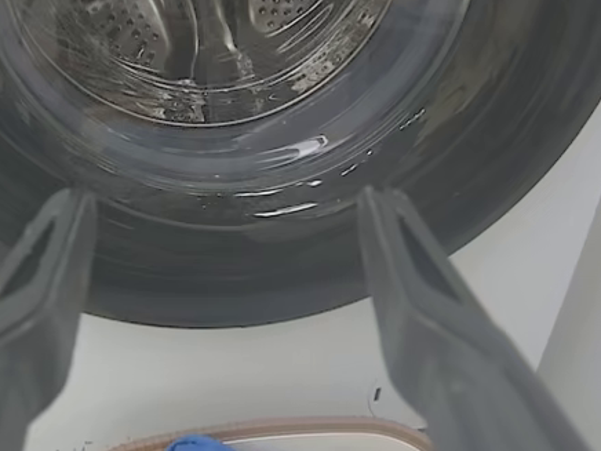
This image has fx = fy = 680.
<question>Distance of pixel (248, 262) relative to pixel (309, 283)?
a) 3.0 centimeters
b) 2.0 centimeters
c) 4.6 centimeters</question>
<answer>c)</answer>
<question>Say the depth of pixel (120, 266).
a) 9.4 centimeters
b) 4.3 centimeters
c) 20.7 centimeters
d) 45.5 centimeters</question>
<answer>d)</answer>
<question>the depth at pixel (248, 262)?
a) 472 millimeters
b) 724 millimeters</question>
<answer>a)</answer>
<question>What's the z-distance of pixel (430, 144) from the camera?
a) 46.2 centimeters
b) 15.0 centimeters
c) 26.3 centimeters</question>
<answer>a)</answer>
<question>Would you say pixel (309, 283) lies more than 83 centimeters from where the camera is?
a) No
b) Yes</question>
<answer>a)</answer>
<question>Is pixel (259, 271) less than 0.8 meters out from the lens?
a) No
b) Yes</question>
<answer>b)</answer>
